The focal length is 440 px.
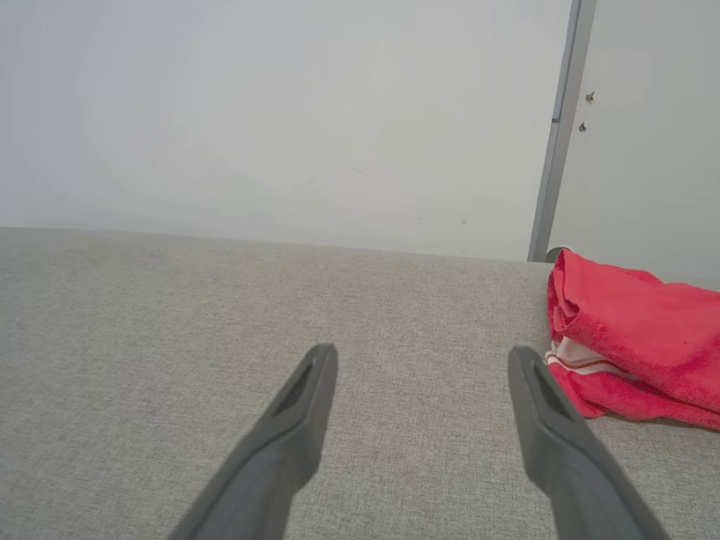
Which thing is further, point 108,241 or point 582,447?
point 108,241

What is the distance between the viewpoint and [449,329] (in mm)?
314

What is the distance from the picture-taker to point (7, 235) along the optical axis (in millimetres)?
541

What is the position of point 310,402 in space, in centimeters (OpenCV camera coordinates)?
(-0.9, 2.6, 8.7)

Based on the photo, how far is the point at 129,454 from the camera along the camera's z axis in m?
0.247

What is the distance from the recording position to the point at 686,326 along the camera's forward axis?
253 mm

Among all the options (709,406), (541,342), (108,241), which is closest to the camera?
(709,406)

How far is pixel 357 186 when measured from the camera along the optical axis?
61.7 centimetres

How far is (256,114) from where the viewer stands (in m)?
0.596

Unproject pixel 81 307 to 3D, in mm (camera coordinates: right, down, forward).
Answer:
(-221, 31, 373)

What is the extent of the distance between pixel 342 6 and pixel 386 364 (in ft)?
1.389

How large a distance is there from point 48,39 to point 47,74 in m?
0.045

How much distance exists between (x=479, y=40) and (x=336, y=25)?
6.59 inches

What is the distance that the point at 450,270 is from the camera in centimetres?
39.2

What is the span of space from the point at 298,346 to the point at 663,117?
0.568m

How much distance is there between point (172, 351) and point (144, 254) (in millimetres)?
176

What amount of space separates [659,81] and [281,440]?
0.654 metres

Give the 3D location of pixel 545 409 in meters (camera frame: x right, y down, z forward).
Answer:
(0.036, 0.027, 0.080)

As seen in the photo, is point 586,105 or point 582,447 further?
point 586,105

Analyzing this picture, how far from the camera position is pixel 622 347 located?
0.218 metres

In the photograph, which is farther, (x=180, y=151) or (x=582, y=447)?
(x=180, y=151)

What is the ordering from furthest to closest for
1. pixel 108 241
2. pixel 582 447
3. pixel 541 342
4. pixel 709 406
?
pixel 108 241 > pixel 541 342 > pixel 709 406 > pixel 582 447

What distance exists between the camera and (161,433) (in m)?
0.257
